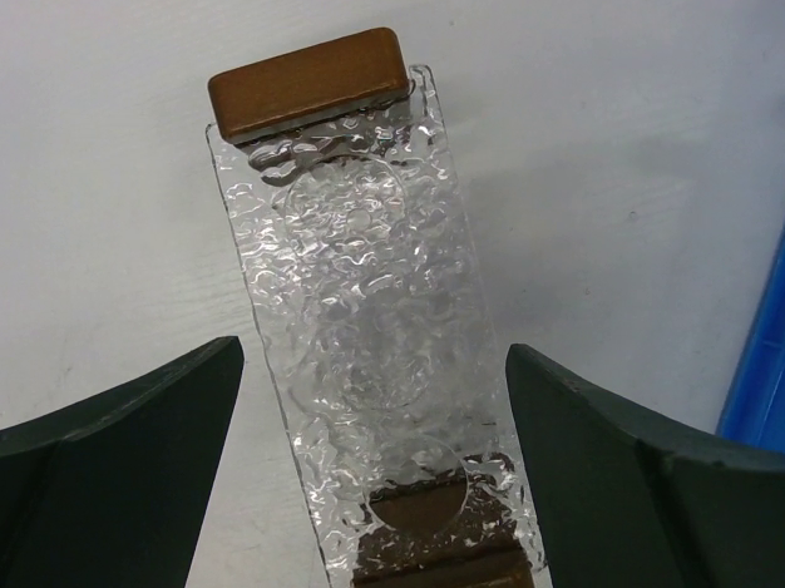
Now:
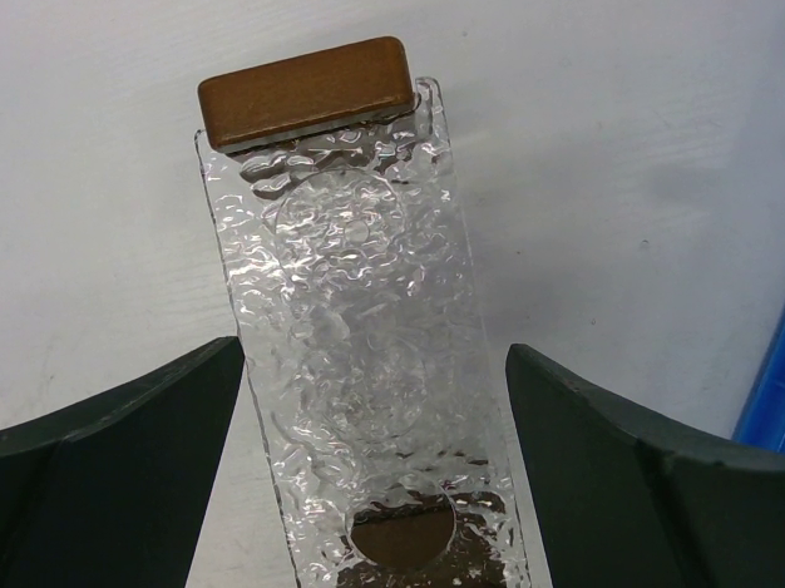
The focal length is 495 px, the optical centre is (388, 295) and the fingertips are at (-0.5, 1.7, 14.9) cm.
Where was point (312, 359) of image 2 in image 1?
[325, 335]
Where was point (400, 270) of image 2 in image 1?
[403, 251]
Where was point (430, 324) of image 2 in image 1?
[435, 293]
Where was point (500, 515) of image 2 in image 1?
[510, 474]
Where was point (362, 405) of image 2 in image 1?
[374, 378]
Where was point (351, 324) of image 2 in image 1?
[360, 300]
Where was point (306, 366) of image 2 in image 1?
[319, 342]
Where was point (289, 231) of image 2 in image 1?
[294, 222]
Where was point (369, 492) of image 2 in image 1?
[384, 467]
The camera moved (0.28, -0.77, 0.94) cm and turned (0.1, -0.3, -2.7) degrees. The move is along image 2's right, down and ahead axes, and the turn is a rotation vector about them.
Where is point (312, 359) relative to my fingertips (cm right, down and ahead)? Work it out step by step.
In image 1: (325, 335)
Lens distortion: small
Corrected for the turn = (325, 335) rotated by (-0.1, 0.3, 2.7) degrees = (326, 333)
Parallax in y = 333 - 359 = -26 px
Pixels from centre = 333 - 295 = 38 px
Depth = (focal length * move down - pixels from centre * move ahead) / parallax = (495 * (-0.77) - 38 * 0.94) / (-26) = (-381.15 - 35.72) / (-26) = -416.87 / (-26) = 16.0 cm
Right of the camera = (x - centre x) * depth / focal length = (312 - 388) * 16.0 / 495 = -2.5 cm
Down from the camera = (y - centre y) * depth / focal length = (359 - 295) * 16.0 / 495 = 2.1 cm
Offset = (right, down, depth) - fingertips = (-2.5, 2.1, 16.0) - (-0.5, 1.7, 14.9) = (-2.0, 0.4, 1.1) cm
Would the fingertips close on that exact spot? maybe
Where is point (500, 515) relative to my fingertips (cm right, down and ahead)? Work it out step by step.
In image 1: (510, 474)
Lens distortion: small
Corrected for the turn = (510, 474) rotated by (-0.1, 0.3, 2.7) degrees = (504, 481)
Parallax in y = 481 - 515 = -34 px
Pixels from centre = 481 - 295 = 186 px
Depth = (focal length * move down - pixels from centre * move ahead) / parallax = (495 * (-0.77) - 186 * 0.94) / (-34) = (-381.15 - 174.84) / (-34) = -555.99 / (-34) = 16.4 cm
Right of the camera = (x - centre x) * depth / focal length = (500 - 388) * 16.4 / 495 = 3.7 cm
Down from the camera = (y - centre y) * depth / focal length = (515 - 295) * 16.4 / 495 = 7.3 cm
Offset = (right, down, depth) - fingertips = (3.7, 7.3, 16.4) - (-0.5, 1.7, 14.9) = (4.2, 5.6, 1.5) cm
Would the fingertips close on that exact spot? no
